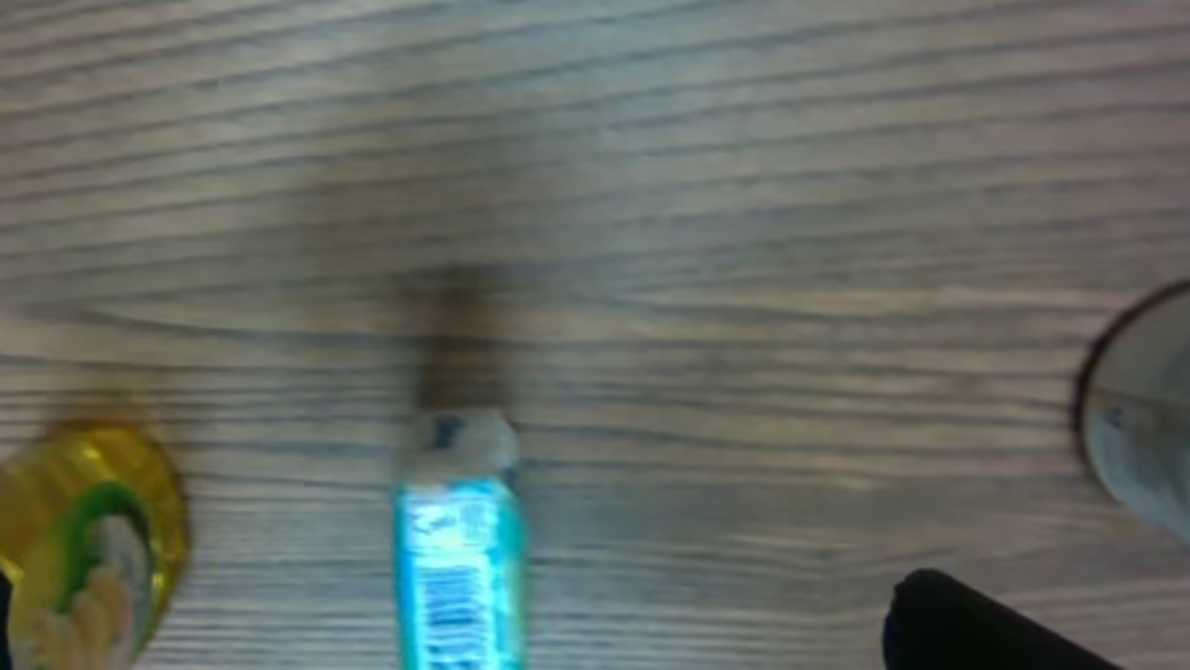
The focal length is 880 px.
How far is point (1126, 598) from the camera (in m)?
0.24
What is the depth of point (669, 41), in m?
0.22
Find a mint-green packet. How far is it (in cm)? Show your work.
Pixel: (456, 501)
Opposite edges: (396, 598), (523, 594)
Apparent size = √((523 − 396)² + (598 − 594)²) = 127 px
Real size ≈ 2.7 cm
Depth = focal length × real size / apparent size = 880 × 2.7 / 127 = 18.7 cm
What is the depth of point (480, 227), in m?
0.23
